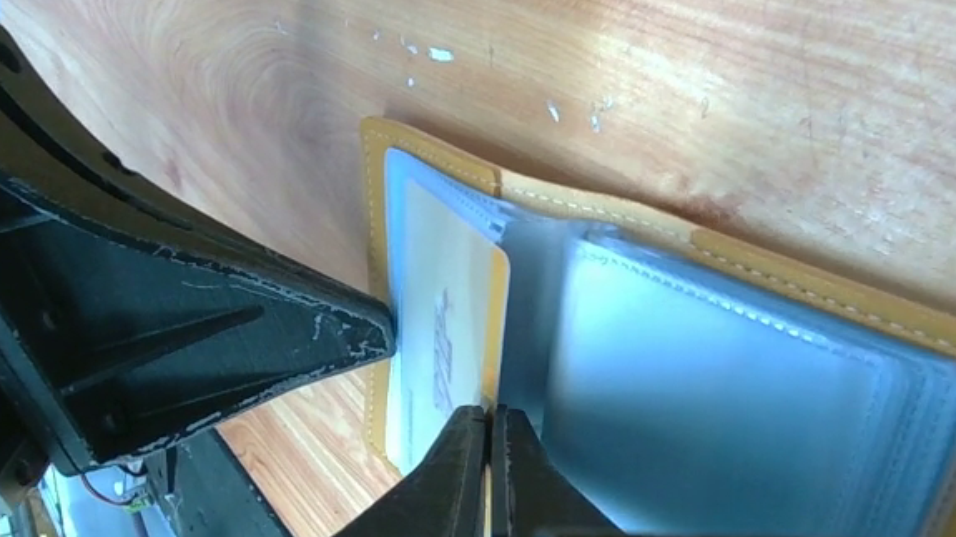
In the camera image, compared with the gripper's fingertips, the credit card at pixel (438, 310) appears higher.
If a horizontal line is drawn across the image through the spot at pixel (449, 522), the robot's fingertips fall above it.
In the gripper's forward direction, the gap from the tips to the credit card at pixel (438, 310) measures 3.2cm.
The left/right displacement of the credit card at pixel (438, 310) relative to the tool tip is 0.6cm to the left.
